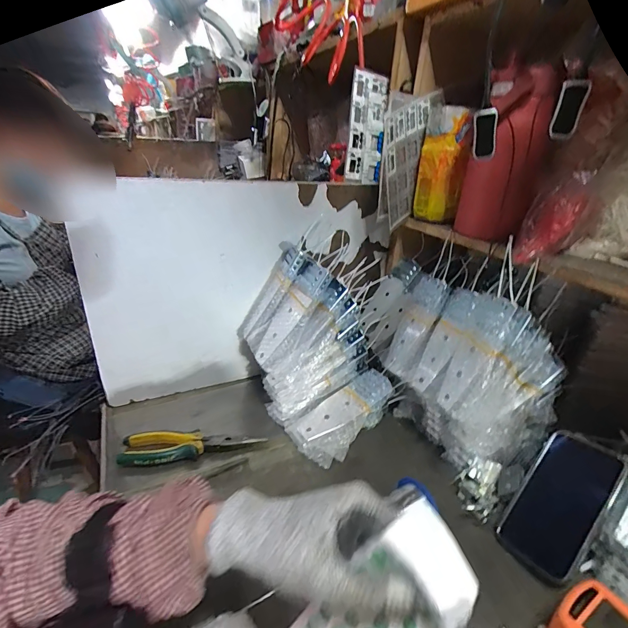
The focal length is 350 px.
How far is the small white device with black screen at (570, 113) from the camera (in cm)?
38.2
